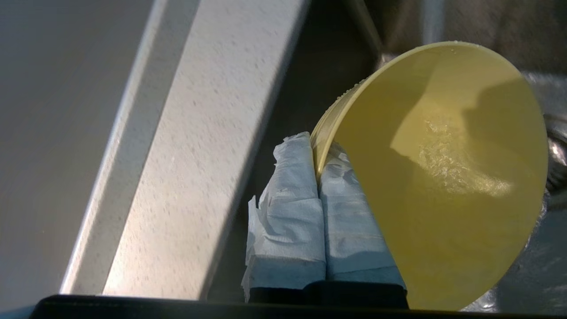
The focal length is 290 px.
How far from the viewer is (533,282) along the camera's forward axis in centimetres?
34.1

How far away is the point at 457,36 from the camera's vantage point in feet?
1.179

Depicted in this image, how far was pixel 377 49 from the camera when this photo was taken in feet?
1.452

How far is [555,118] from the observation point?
35.4 cm

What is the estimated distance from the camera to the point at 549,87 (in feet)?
1.193

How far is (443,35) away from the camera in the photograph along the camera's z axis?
0.367 metres

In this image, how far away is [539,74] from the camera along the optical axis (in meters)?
0.366
